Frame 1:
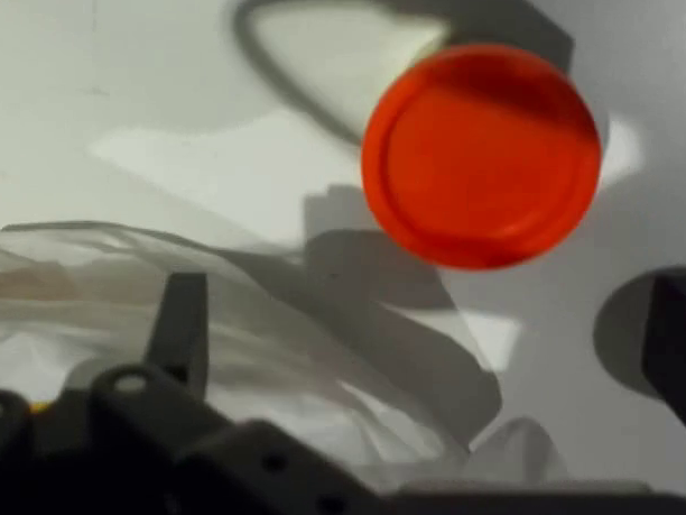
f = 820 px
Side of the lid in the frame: right.
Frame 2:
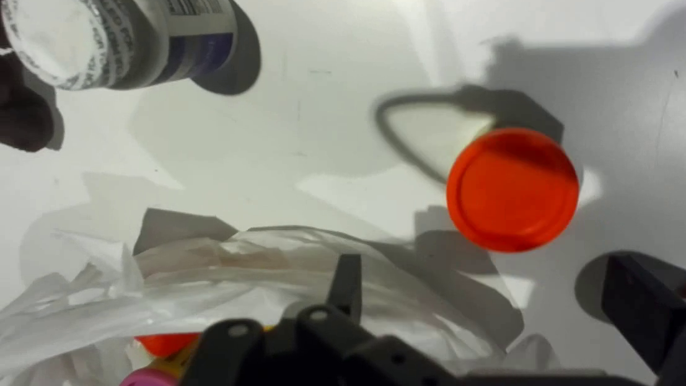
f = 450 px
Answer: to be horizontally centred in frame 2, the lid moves left.
